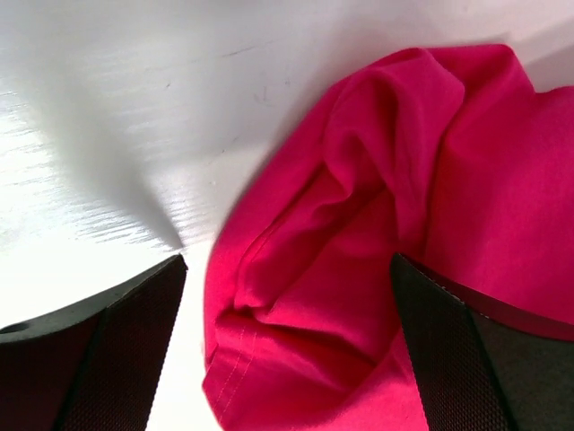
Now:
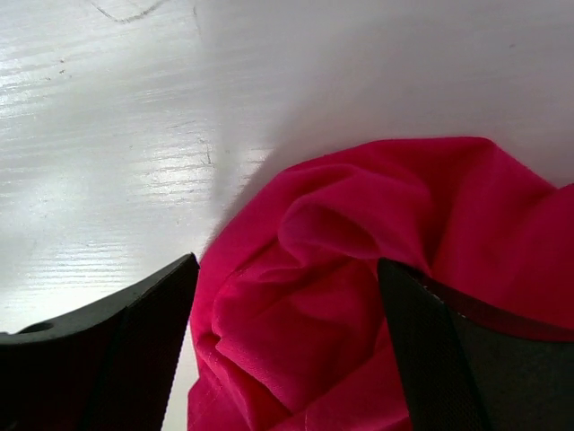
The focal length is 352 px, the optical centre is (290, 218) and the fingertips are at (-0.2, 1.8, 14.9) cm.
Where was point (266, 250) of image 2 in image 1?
[310, 185]
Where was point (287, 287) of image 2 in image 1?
[331, 228]
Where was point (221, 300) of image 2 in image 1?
[250, 266]
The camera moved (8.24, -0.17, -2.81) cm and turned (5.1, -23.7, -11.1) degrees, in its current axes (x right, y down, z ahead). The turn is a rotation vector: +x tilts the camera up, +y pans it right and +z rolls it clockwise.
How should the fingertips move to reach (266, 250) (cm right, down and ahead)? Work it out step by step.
Same point in image 1: (310, 185)
Lens distortion: small
With the camera's turn undone = (310, 185) rotated by (-5.1, 23.7, 11.1) degrees = (472, 235)
Parallax in x = 472 - 266 = 206 px
Pixels from centre = 472 - 290 = 182 px
Depth = (focal length × move right - pixels from centre × move ahead) / parallax = (352 × 8.24 - 182 × (-2.81)) / 206 = (2900.48 - (-511.42)) / 206 = 3411.9 / 206 = 16.6 cm
Right of the camera = (x - centre x) × depth / focal length = (266 - 290) × 16.6 / 352 = -1.1 cm
Down from the camera = (y - centre y) × depth / focal length = (250 - 218) × 16.6 / 352 = 1.5 cm
Offset = (right, down, depth) - fingertips = (-1.1, 1.5, 16.6) - (-0.2, 1.8, 14.9) = (-0.9, -0.3, 1.7) cm
Between the fingers? maybe
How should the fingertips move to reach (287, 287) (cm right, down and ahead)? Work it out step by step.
Same point in image 1: (331, 228)
Lens distortion: small
With the camera's turn undone = (331, 228) rotated by (-5.1, 23.7, 11.1) degrees = (489, 288)
Parallax in x = 489 - 287 = 202 px
Pixels from centre = 489 - 290 = 199 px
Depth = (focal length × move right - pixels from centre × move ahead) / parallax = (352 × 8.24 - 199 × (-2.81)) / 202 = (2900.48 - (-559.19)) / 202 = 3459.67 / 202 = 17.1 cm
Right of the camera = (x - centre x) × depth / focal length = (287 - 290) × 17.1 / 352 = -0.1 cm
Down from the camera = (y - centre y) × depth / focal length = (287 - 218) × 17.1 / 352 = 3.4 cm
Offset = (right, down, depth) - fingertips = (-0.1, 3.4, 17.1) - (-0.2, 1.8, 14.9) = (0.1, 1.6, 2.2) cm
Between the fingers? no
